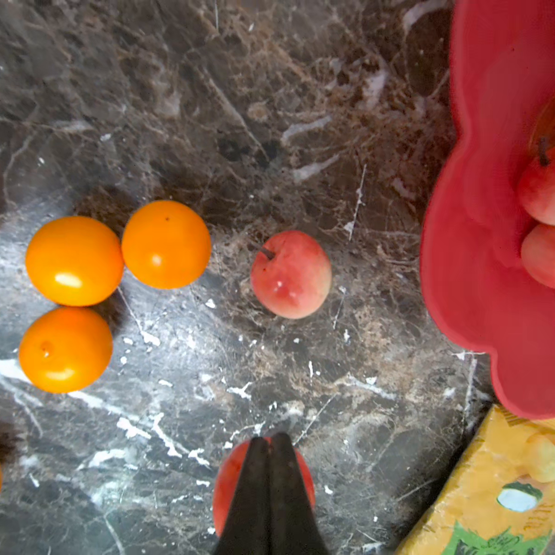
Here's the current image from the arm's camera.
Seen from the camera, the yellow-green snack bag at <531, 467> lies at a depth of 8.8 inches.
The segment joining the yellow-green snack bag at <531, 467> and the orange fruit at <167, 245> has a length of 11.2 inches.
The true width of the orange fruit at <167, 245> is 1.3 inches.
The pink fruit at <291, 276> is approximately 1.3 inches in width.
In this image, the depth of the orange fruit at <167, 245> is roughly 4.5 inches.
